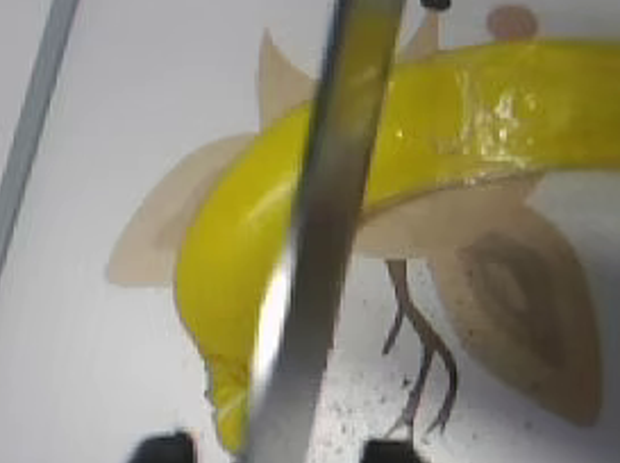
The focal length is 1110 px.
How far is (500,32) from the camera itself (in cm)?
30.4

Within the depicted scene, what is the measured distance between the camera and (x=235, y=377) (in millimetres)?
300

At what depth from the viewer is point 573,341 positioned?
0.30m

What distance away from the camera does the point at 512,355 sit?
11.87 inches

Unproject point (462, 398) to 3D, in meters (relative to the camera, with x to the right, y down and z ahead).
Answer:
(0.041, 0.045, 0.304)

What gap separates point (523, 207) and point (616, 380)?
0.05m

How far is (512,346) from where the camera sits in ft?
0.99

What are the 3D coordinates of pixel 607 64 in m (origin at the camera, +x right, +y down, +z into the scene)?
(0.070, -0.040, 0.269)

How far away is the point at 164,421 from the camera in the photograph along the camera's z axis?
0.32m

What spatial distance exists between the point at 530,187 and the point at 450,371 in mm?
54

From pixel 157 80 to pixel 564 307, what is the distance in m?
0.13

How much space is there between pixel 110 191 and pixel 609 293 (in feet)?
0.47

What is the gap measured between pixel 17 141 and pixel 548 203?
6.14 inches

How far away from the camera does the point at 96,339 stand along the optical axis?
32.5 centimetres

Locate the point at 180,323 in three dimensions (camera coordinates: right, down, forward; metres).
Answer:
(-0.035, 0.025, 0.298)

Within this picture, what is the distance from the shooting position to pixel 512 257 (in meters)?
0.30

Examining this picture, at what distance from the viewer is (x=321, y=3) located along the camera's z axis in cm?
31.3

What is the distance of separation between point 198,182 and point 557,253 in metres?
0.10
